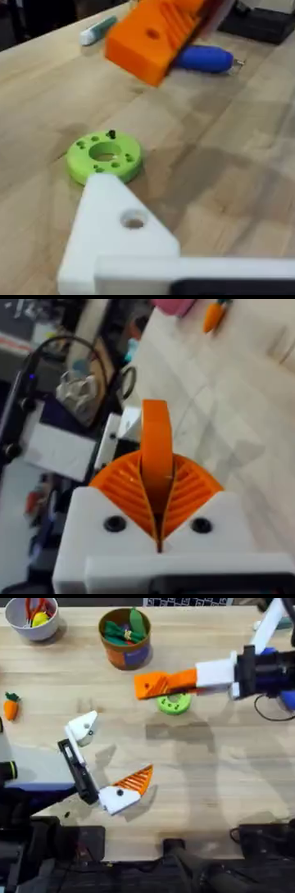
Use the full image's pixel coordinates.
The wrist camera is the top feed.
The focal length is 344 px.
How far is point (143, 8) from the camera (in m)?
0.215
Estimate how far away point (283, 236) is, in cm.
35.0
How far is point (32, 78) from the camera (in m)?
0.590
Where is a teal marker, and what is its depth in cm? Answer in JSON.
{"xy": [97, 29], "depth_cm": 73.0}
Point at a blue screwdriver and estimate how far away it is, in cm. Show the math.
Location: (203, 59)
Endpoints: (203, 72), (206, 46)
Apparent span = √((206 − 203)² + (72 − 46)²) = 26 px
Physical span ≈ 4.7 cm
Distance = focal length × physical span / apparent span = 344 × 4.7 / 26 = 62.2 cm
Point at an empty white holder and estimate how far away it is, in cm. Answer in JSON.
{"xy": [118, 236], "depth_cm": 12.6}
